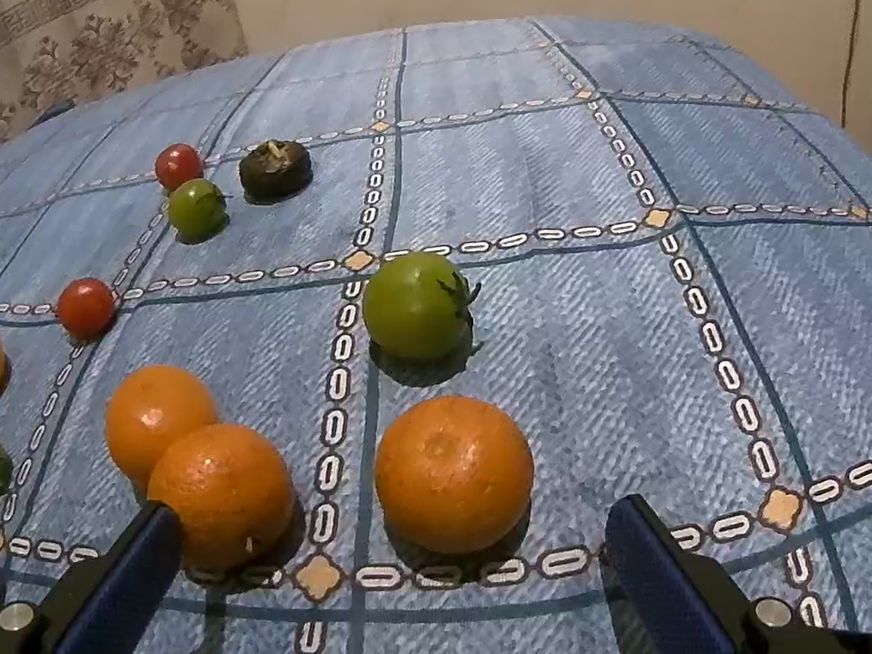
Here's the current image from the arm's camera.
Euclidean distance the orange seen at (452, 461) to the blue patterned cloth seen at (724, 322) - 4.4 in
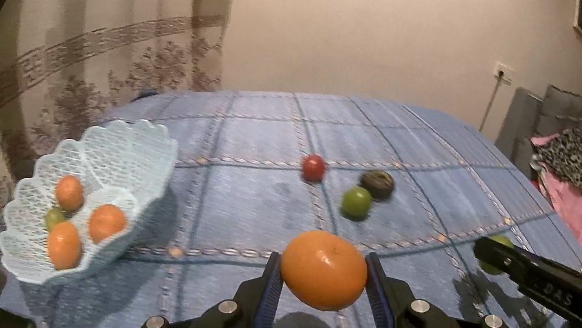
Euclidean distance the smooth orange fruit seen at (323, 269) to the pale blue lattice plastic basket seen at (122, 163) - 10.4 in
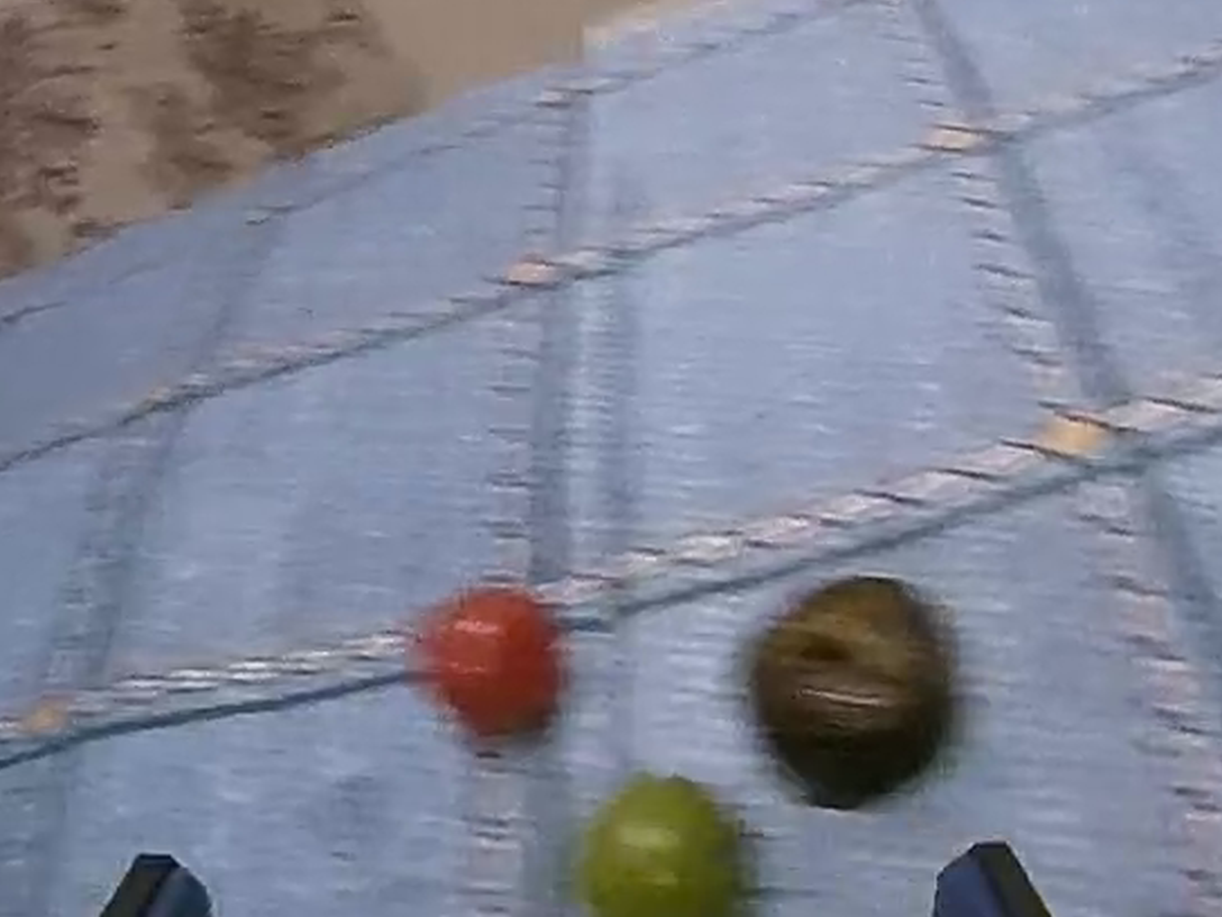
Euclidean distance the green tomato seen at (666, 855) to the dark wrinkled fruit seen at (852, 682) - 1.7 in
